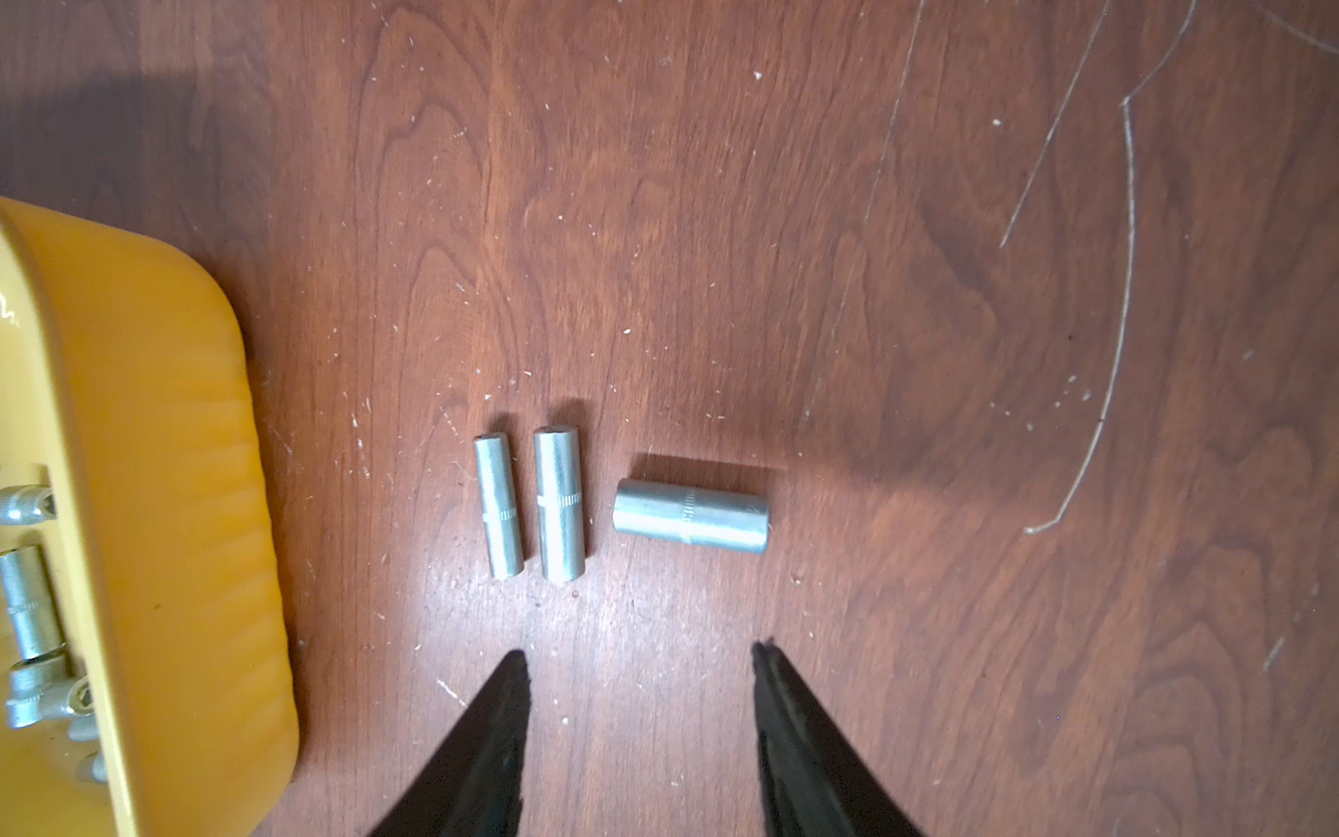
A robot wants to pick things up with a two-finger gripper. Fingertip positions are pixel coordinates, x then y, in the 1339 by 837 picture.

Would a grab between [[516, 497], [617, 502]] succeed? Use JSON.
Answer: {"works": false, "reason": "blocked"}

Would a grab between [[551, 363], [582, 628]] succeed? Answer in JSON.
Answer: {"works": true}

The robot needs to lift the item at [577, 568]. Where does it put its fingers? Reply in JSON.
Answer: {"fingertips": [[552, 380], [576, 612]]}

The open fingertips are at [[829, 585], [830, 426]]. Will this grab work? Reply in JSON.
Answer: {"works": false, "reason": "misses"}

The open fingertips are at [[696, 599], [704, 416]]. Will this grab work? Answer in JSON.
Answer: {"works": true}

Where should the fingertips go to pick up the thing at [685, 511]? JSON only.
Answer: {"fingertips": [[685, 568], [696, 448]]}

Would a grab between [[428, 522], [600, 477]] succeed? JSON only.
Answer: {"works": false, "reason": "blocked"}

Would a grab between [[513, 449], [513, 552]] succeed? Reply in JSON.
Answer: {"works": false, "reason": "too_narrow"}

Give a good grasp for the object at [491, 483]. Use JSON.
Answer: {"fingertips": [[495, 382], [513, 612]]}

